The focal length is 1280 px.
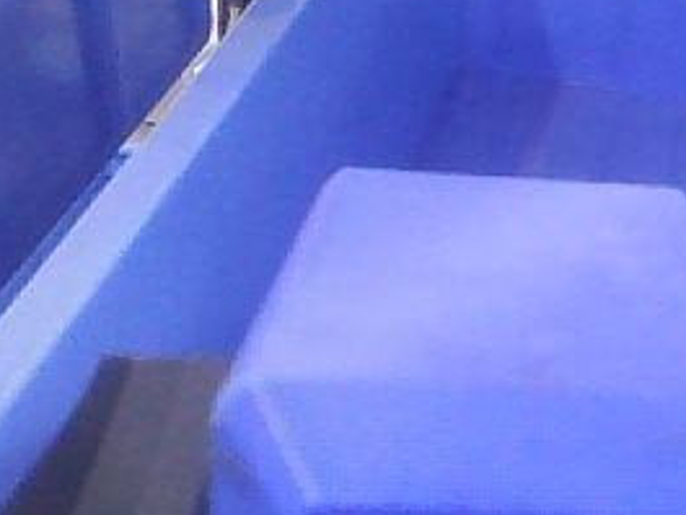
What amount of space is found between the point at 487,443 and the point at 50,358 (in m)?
0.261

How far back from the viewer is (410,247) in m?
0.098

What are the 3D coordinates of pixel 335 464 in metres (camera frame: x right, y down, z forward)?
(0.000, 0.011, 0.073)

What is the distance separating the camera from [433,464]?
0.237 ft

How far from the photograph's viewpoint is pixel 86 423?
9.8 cm

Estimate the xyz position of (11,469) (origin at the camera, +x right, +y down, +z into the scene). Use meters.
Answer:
(-0.074, 0.047, 0.312)

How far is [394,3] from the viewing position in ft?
1.821

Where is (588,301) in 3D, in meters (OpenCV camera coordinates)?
(0.017, 0.003, 0.089)

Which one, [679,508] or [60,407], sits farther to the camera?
[60,407]

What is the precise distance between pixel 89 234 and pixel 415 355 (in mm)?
279

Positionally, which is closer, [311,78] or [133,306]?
[133,306]

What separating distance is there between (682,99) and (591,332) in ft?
2.026

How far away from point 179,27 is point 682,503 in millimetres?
614

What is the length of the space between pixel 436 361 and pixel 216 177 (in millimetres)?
318

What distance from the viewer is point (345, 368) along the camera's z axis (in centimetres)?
8.0

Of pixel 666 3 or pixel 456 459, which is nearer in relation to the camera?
pixel 456 459

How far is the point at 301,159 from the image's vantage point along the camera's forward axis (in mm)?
467

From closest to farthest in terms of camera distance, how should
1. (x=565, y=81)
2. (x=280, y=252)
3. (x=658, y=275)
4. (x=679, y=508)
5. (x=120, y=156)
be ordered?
(x=679, y=508) < (x=658, y=275) < (x=280, y=252) < (x=120, y=156) < (x=565, y=81)

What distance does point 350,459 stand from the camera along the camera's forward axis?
73 millimetres

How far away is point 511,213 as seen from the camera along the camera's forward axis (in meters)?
0.103

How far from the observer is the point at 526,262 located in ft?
0.311

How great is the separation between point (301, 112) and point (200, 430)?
1.216 feet

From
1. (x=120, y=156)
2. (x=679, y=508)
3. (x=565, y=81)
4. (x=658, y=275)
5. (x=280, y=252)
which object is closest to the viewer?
(x=679, y=508)
